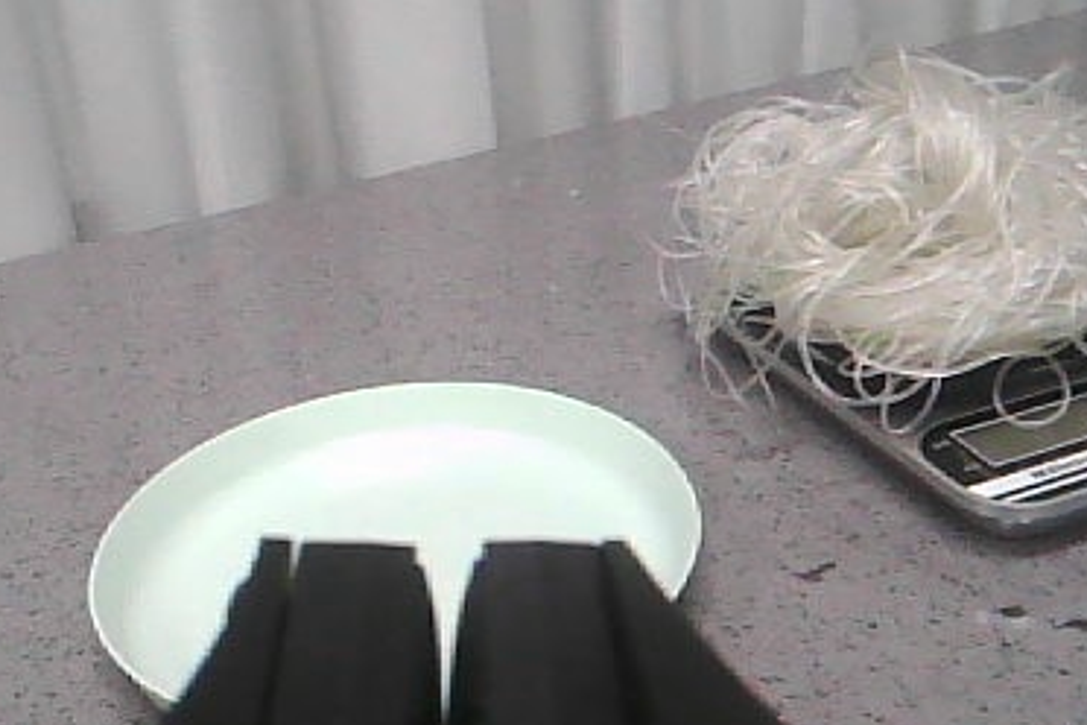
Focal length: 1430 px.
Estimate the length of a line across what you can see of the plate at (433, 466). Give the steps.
Actual size ≈ 18.4 cm
Opposite edges: (91, 569), (690, 485)
Apparent size = √((690 - 91)² + (569 - 485)²) = 605 px
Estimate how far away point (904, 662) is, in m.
0.387
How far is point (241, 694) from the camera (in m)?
0.090
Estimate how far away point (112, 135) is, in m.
0.775
